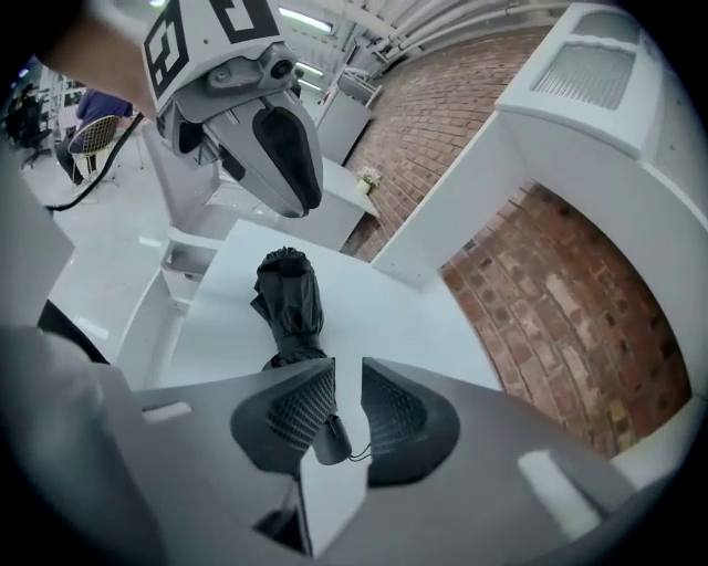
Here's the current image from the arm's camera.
From where the camera sits, does the point at (352, 191) lie nearer than the point at (279, 168)? Return a boolean.
False
From where the camera sits, does the point at (464, 181) lie nearer than the point at (335, 171)? Return a boolean.
True
From where the camera sits, does the point at (385, 152) lie nearer than the point at (240, 346)? Return a boolean.
False
How far away does the point at (212, 363) sit from the point where this was shot? Reply in plain English.
The estimated depth of the point at (212, 363) from the camera is 166 mm.
